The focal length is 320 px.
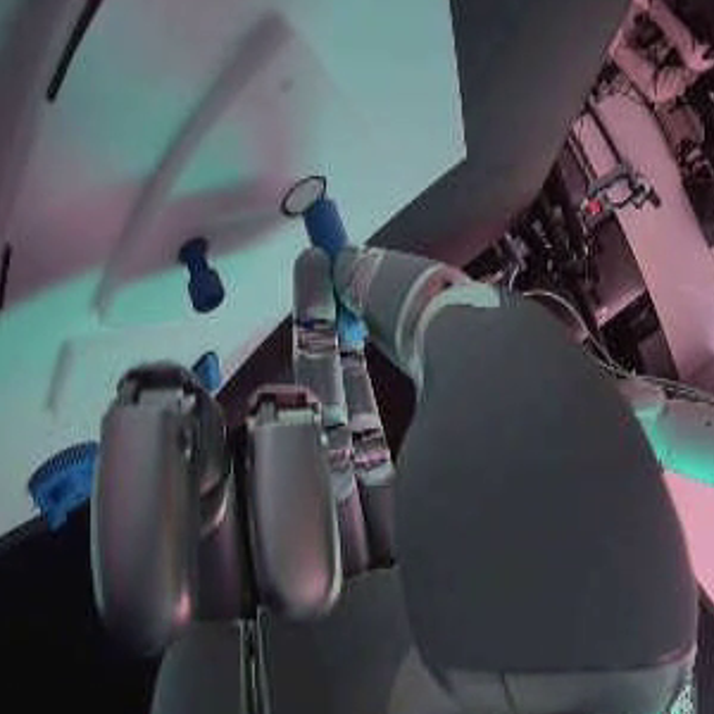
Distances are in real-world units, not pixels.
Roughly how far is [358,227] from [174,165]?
0.13 m

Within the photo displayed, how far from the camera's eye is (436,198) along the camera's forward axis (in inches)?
9.65

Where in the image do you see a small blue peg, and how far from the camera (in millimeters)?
(327, 229), 141 millimeters

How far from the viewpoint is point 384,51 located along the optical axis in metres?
0.10

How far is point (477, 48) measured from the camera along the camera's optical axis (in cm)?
11.5

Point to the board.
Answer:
(3, 305)

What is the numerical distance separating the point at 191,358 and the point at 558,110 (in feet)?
1.06

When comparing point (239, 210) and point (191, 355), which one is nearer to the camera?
point (239, 210)

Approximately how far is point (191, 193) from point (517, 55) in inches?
6.54

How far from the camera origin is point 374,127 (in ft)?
0.43

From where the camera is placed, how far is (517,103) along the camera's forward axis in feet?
0.57

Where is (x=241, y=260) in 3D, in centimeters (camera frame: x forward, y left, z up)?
(15.2, 5.7, 3.7)

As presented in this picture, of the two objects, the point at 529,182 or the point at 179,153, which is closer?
the point at 179,153

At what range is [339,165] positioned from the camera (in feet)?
0.46

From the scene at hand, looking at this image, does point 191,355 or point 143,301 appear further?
point 191,355

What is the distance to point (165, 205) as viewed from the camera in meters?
0.09

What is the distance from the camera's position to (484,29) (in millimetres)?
106

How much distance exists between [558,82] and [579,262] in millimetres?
405

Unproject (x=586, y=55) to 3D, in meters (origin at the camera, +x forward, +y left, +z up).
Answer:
(0.147, -0.148, 0.174)
